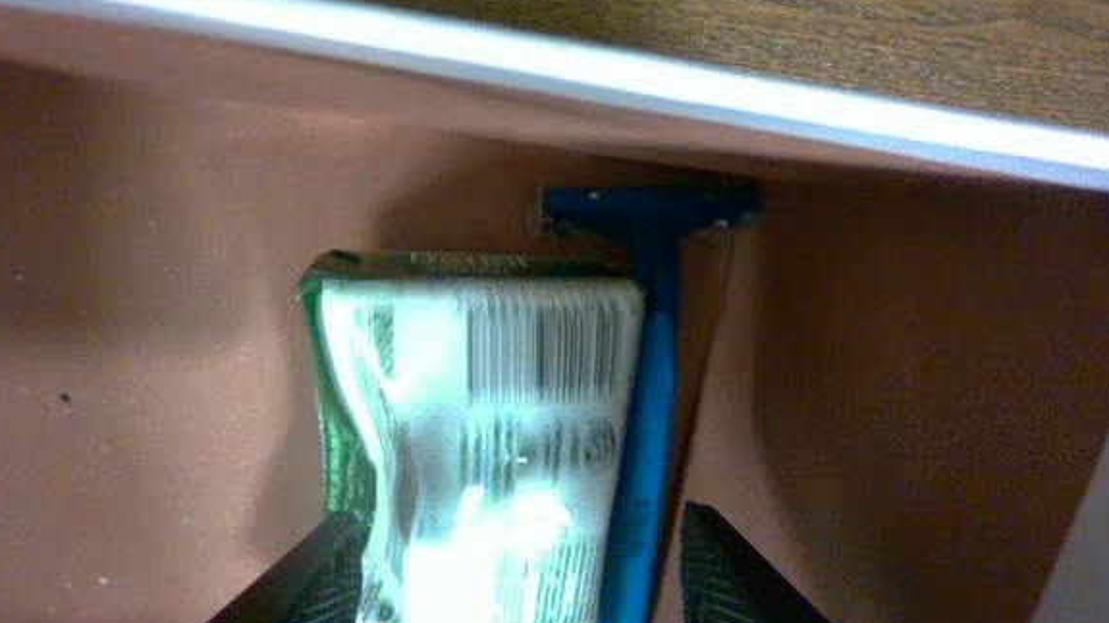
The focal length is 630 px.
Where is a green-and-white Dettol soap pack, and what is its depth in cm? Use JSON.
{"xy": [475, 346], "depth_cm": 9.9}
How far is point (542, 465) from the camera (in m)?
0.11
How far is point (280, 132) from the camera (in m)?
0.12
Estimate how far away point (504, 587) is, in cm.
11.0
